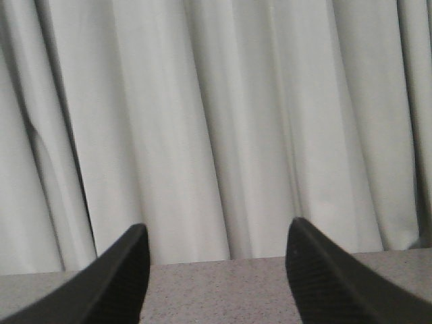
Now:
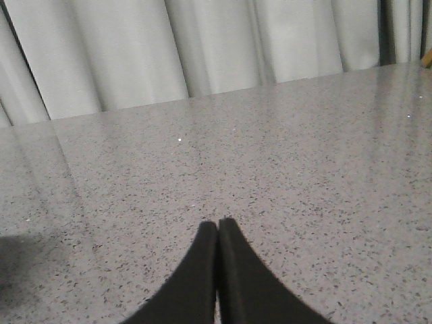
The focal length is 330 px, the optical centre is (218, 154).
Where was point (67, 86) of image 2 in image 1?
hidden
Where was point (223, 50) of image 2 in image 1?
[266, 219]
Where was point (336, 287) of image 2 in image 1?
out of view
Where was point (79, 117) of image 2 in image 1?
hidden
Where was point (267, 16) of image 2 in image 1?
[309, 192]
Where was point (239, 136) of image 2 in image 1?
out of view
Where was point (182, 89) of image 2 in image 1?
[224, 249]
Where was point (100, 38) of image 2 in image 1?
[157, 198]
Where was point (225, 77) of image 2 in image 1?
[266, 243]
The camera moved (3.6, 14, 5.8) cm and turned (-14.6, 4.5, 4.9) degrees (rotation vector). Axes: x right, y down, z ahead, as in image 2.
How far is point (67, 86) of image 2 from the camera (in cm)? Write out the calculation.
Same point in image 1: hidden, so can't triangulate
Depth by eye ≈ 60.5 cm
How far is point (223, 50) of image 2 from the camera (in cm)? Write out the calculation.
Same point in image 1: (266, 219)
Lens distortion: small
Without the rotation = (266, 219) rotated by (14.6, -4.5, -4.9) degrees = (241, 131)
Shift in y = 131 − 50 = 81 px
Pixels from centre = 131 − 154 = -23 px
Depth = (focal length × move down − pixels from centre × move ahead) ÷ shift = (330 × 14 − (-23) × 5.8) ÷ 81 = (4620 − (-133.4)) ÷ 81 = 4753.4 ÷ 81 = 58.7 cm
